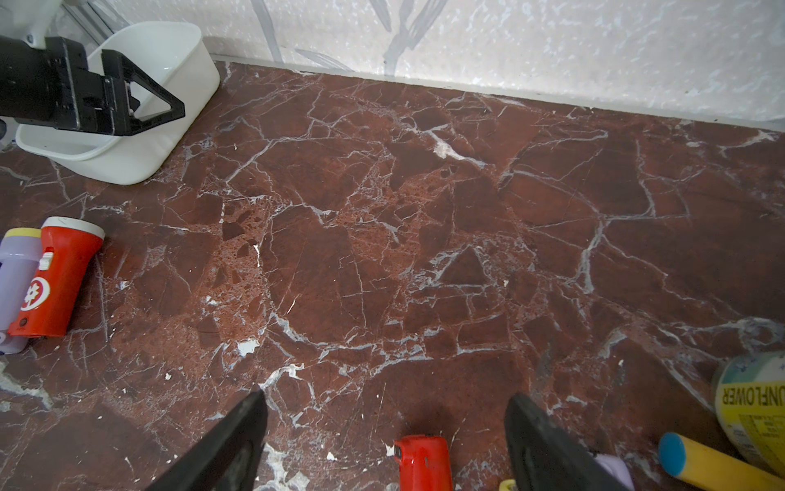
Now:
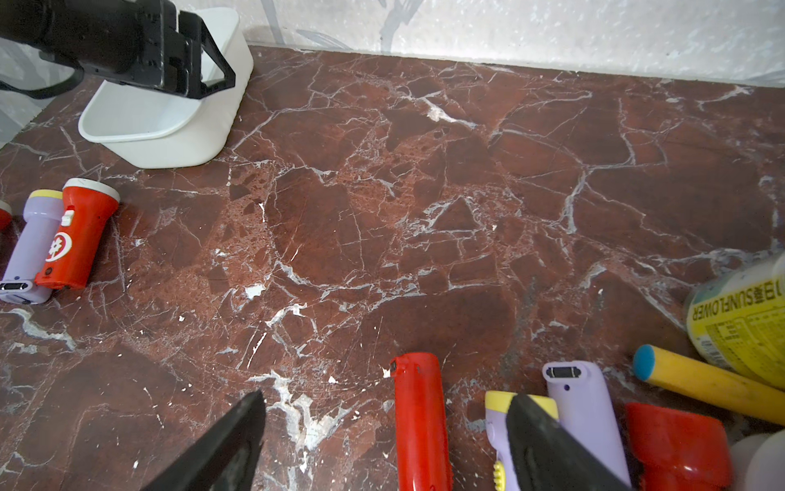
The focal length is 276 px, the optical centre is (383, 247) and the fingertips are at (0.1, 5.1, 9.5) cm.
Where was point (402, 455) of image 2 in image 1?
out of view
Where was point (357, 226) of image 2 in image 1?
[359, 276]
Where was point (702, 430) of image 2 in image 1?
out of view
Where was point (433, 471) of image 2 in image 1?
out of view
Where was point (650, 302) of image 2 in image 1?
[675, 377]
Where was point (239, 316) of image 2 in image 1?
[230, 376]
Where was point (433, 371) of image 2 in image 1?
[443, 462]
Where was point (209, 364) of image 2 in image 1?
[197, 432]
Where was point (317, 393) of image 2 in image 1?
[315, 471]
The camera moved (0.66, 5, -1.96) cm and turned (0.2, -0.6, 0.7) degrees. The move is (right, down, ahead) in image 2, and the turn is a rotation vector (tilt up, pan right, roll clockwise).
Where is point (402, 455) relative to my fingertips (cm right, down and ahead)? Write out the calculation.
In image 1: out of view, so can't triangulate
Depth ≈ 18.7 cm
Right of the camera ≈ 1.3 cm
Down from the camera ≈ 13.2 cm
From the fingertips = (right, down, depth) - fingertips = (1.3, 13.2, 18.7) - (0.1, 5.1, 9.5) = (1.2, 8.1, 9.2) cm
Between the fingers? no
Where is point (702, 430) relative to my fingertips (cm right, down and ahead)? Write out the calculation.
In image 1: out of view, so can't triangulate
Depth ≈ 16.3 cm
Right of the camera ≈ 18.9 cm
Down from the camera ≈ 10.1 cm
From the fingertips = (right, down, depth) - fingertips = (18.9, 10.1, 16.3) - (0.1, 5.1, 9.5) = (18.8, 5.0, 6.8) cm
Between the fingers? no
